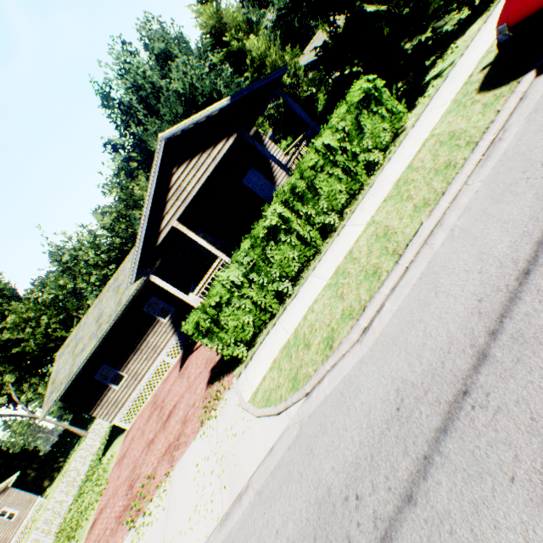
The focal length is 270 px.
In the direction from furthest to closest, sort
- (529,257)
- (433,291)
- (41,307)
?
(41,307) > (433,291) > (529,257)

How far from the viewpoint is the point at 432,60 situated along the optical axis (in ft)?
34.7

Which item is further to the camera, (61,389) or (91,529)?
(61,389)

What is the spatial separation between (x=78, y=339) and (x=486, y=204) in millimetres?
22059

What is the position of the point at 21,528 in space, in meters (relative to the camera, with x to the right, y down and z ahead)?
(-25.68, 26.38, 27.91)

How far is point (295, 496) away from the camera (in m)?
3.99

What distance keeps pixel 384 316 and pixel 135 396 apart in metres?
17.9

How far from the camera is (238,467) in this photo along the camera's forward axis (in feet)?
17.9

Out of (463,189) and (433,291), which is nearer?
(433,291)

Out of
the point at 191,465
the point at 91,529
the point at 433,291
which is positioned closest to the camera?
the point at 433,291

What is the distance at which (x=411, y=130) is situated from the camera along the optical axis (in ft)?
26.8

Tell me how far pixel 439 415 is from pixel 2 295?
4766cm

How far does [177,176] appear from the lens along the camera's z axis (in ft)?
37.8

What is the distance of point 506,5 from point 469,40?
12.6 ft

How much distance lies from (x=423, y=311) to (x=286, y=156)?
15.6 m

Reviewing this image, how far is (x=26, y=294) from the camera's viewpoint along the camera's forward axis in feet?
112

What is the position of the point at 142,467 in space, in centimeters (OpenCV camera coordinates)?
(-507, 767, 1065)

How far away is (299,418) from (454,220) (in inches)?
175

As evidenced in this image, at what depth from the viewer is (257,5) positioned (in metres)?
55.1

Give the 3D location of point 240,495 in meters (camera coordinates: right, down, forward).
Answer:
(-0.57, 4.10, 4.96)

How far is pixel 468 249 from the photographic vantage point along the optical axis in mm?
4090

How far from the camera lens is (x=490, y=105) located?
18.3 ft

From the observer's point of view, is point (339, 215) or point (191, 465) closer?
point (191, 465)
